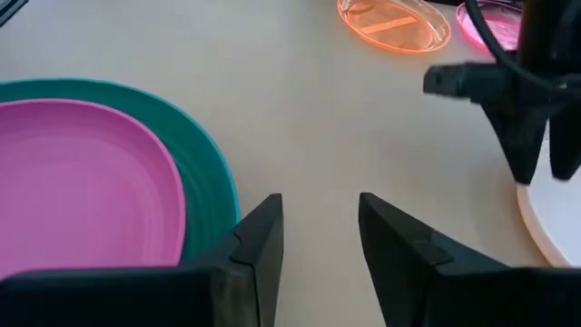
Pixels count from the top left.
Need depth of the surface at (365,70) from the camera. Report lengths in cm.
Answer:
About 35.2 cm.
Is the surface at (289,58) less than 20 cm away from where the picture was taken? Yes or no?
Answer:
No.
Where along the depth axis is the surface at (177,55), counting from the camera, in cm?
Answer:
About 32.3 cm.
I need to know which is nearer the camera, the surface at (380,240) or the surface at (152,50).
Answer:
The surface at (380,240).
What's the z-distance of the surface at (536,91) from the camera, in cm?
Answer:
About 19.4 cm.
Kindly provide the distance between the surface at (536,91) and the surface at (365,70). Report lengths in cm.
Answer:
About 18.5 cm.
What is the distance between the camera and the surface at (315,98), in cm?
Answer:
About 31.2 cm.
